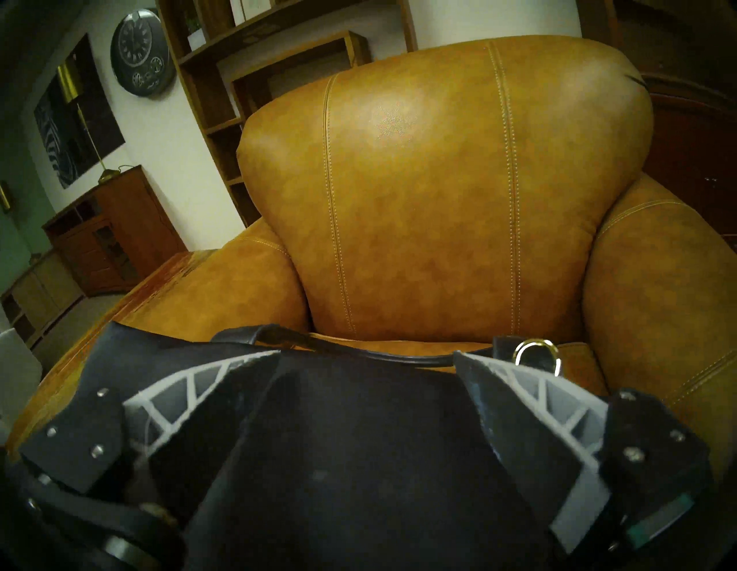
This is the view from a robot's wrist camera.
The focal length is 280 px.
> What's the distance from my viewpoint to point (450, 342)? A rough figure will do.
approximately 0.48 m
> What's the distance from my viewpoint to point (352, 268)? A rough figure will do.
approximately 0.49 m
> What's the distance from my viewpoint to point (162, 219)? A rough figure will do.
approximately 2.12 m
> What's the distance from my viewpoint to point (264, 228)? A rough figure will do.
approximately 0.64 m
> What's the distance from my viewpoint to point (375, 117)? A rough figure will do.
approximately 0.43 m
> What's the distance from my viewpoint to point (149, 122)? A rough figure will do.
approximately 1.67 m
